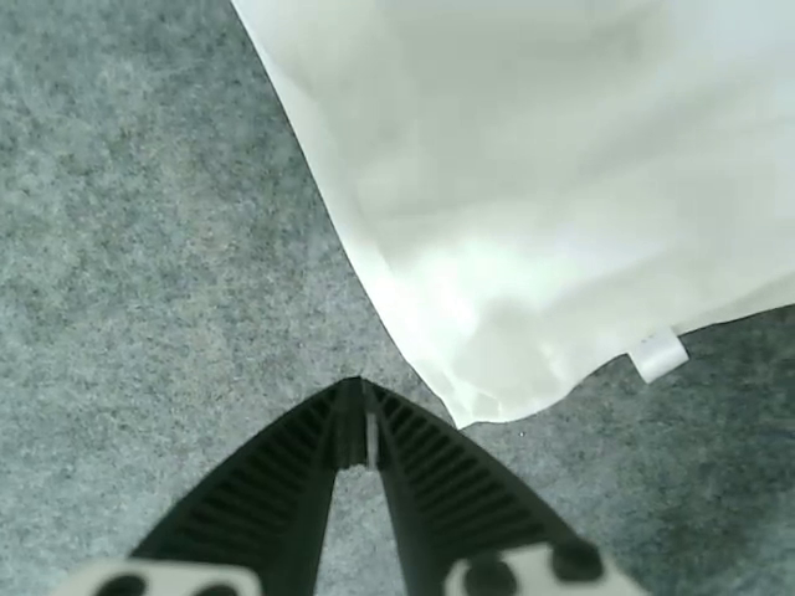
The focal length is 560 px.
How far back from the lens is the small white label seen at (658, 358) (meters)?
around 0.176 metres

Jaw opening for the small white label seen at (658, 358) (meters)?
around 0.015 metres

